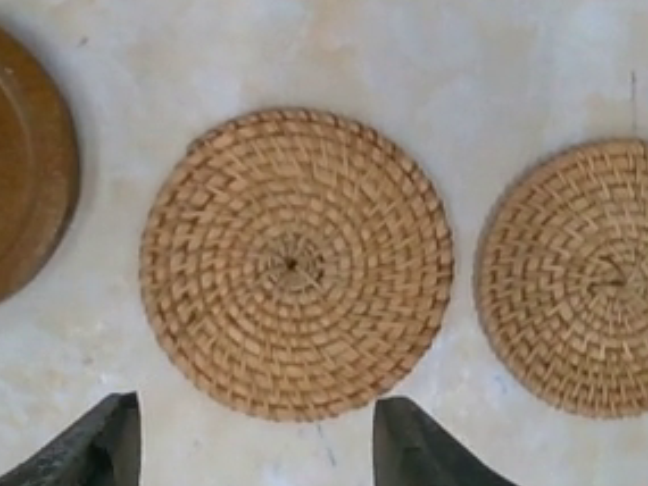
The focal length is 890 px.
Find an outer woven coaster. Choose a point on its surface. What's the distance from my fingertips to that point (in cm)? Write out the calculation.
Where the fingertips would meet: at (254, 403), depth ≈ 14.9 cm
Outer woven coaster: at (612, 275), depth ≈ 30.8 cm
Forward = object depth - fingertip depth = 30.8 - 14.9 = 15.9 cm
Right of the fingertips ≈ 12.0 cm
Down from the fingertips ≈ -2.2 cm
Total distance = √(forward² + right² + down²) = √(15.9² + 12.0² + (-2.2)²) = 20.0 cm
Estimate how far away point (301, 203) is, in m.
0.30
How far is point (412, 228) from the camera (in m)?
0.30
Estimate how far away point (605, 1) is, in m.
0.31
